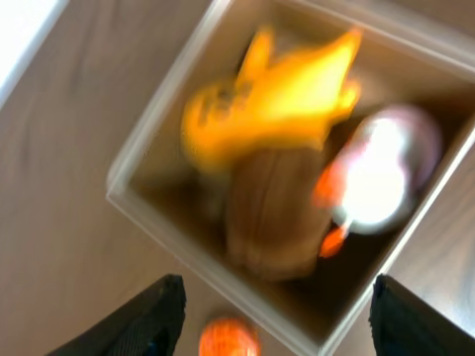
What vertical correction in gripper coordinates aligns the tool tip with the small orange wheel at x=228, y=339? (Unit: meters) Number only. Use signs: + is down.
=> 0.170
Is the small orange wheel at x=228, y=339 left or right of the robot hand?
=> left
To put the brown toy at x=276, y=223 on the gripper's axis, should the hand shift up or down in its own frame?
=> down
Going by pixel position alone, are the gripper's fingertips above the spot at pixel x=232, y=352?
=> yep
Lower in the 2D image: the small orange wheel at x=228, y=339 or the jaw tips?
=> the small orange wheel at x=228, y=339
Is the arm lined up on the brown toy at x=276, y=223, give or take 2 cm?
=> nope
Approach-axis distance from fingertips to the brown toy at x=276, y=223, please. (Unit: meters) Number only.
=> 0.107
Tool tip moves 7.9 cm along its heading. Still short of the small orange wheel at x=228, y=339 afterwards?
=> yep
